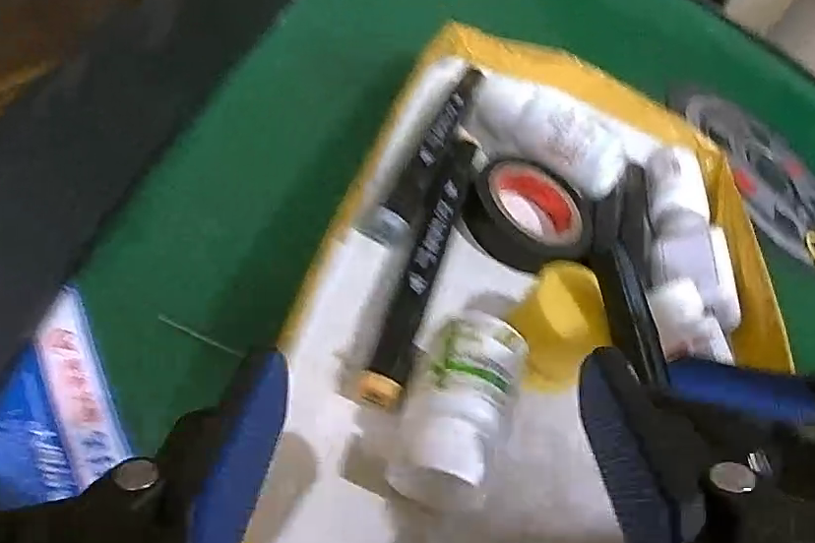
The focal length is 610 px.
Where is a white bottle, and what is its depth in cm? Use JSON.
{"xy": [468, 409], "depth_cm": 16.2}
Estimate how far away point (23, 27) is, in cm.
60.3
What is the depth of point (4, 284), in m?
0.153
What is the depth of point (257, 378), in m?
0.102
